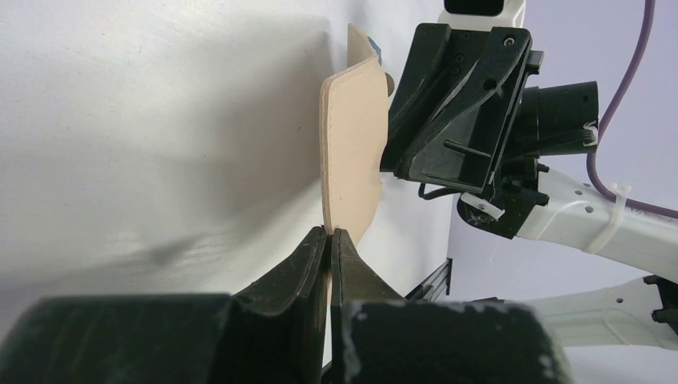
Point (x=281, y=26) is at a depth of 20 cm.
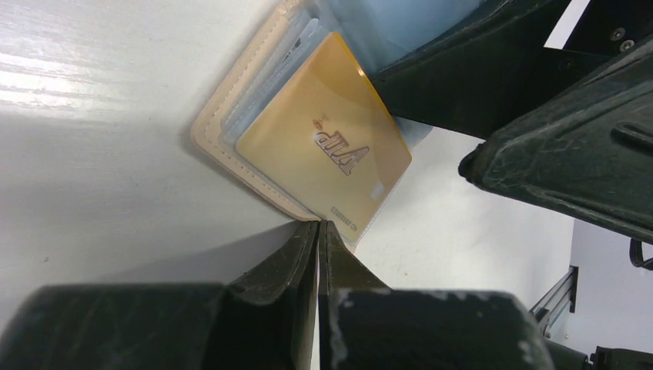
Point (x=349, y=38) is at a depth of 15 cm.
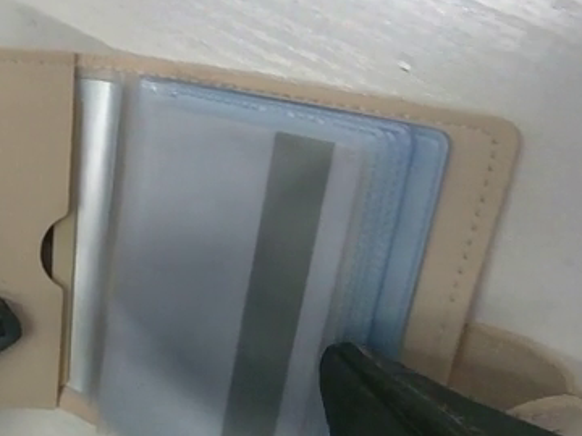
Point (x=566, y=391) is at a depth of 15 cm.
